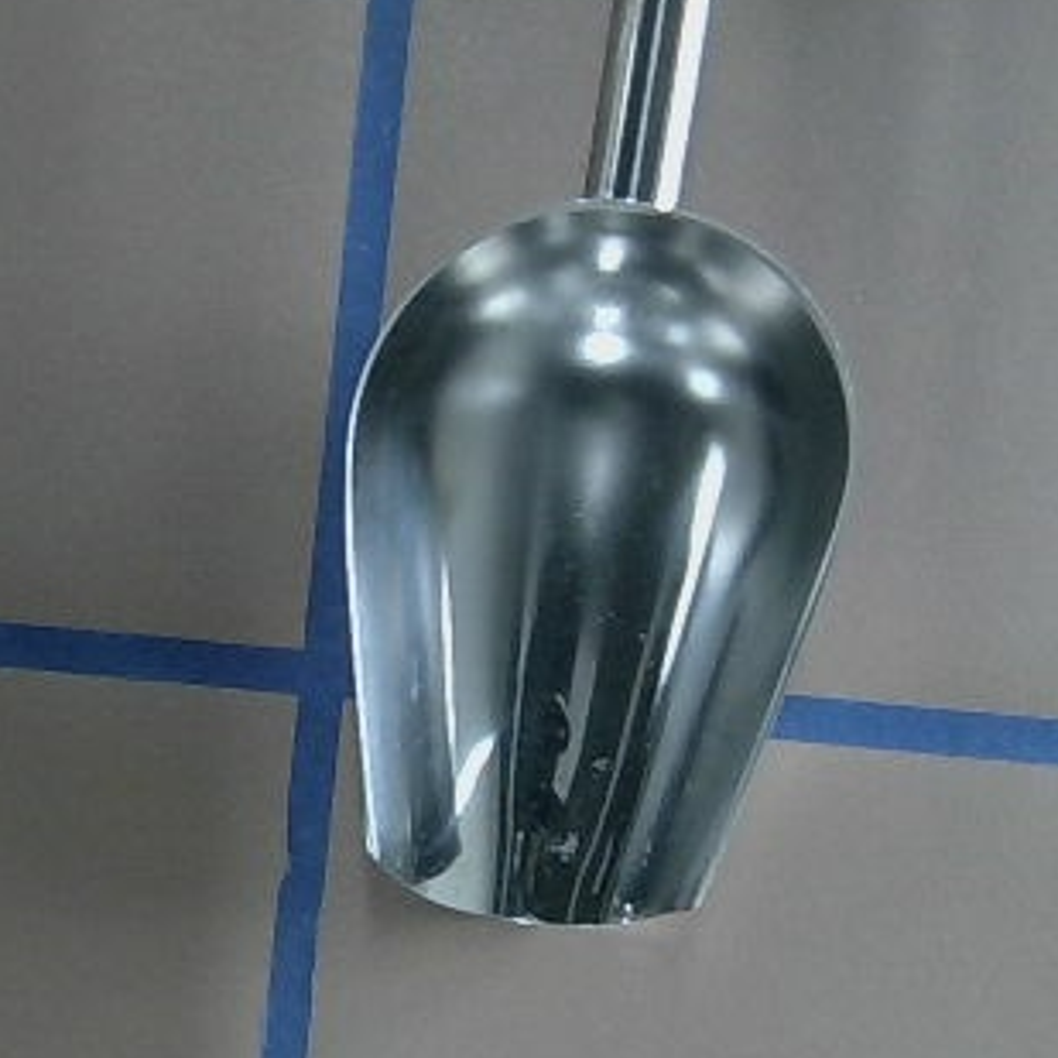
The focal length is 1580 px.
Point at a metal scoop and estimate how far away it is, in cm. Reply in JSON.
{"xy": [600, 416], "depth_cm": 31.1}
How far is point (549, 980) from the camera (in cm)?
34.5
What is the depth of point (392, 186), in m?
0.349
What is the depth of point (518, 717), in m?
0.324
